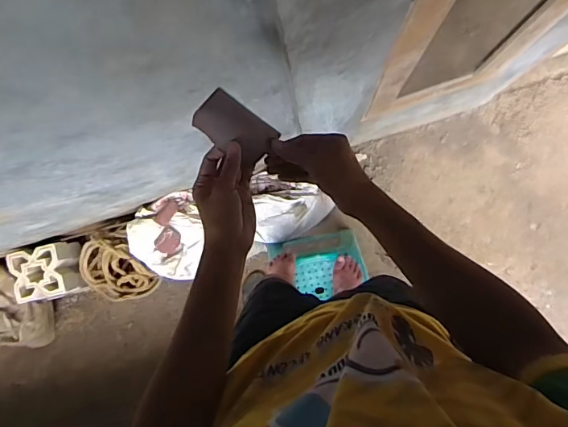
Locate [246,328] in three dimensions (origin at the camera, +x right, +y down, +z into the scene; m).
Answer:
(-0.065, 0.199, 0.785)

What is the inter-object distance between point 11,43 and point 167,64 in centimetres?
19.7

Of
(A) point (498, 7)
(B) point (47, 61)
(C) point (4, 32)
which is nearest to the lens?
(C) point (4, 32)

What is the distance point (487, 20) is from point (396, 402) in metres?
1.975

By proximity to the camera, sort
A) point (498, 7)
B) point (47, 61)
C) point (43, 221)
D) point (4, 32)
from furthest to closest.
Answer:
point (498, 7)
point (43, 221)
point (47, 61)
point (4, 32)

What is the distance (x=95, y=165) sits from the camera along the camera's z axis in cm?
96.8

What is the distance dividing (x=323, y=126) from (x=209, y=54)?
21.53 inches

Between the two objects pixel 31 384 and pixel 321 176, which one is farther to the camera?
pixel 31 384

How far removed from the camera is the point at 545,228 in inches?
72.71

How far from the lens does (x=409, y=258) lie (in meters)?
0.528

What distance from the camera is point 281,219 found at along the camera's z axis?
1632 mm

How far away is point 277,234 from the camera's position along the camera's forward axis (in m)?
1.653

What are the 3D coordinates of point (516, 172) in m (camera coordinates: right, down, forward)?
(0.955, -0.171, 1.866)

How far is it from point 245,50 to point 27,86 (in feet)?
0.926

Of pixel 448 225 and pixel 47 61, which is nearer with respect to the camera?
pixel 47 61

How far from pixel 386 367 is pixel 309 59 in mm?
456

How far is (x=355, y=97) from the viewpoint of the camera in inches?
38.19

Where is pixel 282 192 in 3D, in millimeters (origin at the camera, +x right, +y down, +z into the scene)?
(-4, -73, 1620)

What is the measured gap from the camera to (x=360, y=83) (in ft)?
2.886

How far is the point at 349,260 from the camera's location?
143.9cm

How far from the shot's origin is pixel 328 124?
1.138 m

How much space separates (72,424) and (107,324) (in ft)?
1.501
